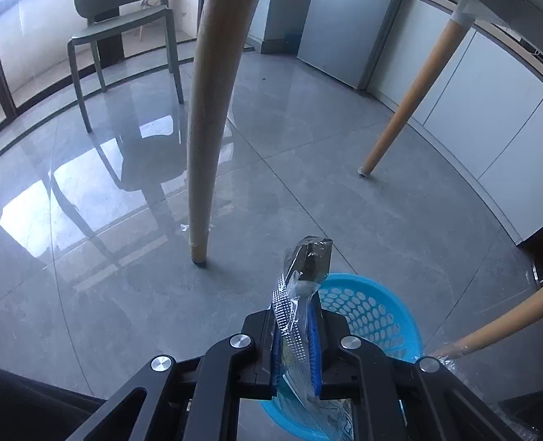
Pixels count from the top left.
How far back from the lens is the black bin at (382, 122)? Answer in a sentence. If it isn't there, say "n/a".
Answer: n/a
